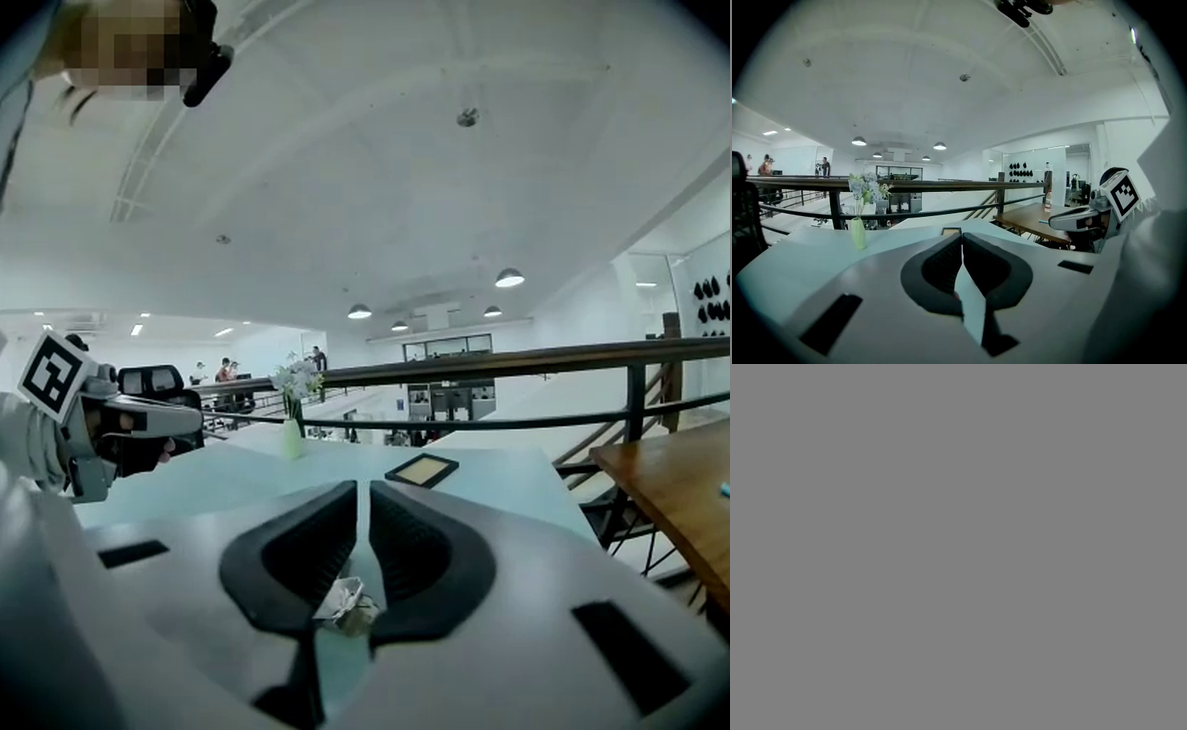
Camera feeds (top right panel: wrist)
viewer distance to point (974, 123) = 4.0 meters
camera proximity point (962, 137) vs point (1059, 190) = Point (1059, 190)
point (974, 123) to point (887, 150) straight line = 4.7 meters
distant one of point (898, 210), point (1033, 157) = Point (898, 210)
